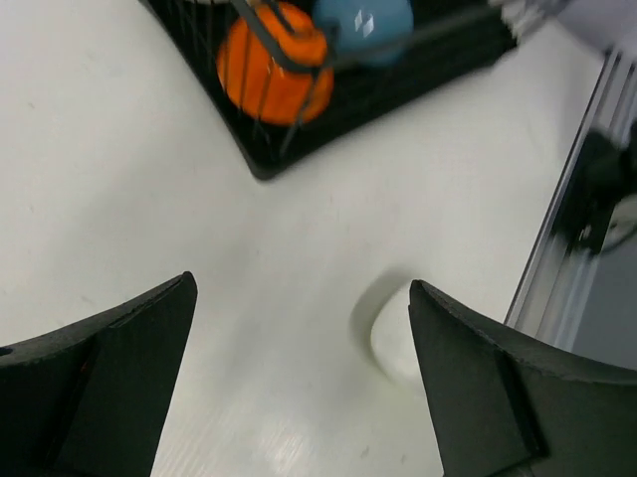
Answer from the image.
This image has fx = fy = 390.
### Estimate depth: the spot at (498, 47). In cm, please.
51.4cm

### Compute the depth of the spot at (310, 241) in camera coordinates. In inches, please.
16.6in

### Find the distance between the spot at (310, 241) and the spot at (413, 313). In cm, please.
28.1cm

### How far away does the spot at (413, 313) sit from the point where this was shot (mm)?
144mm

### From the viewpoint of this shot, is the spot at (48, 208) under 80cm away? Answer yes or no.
yes

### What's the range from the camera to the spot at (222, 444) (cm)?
34.8cm

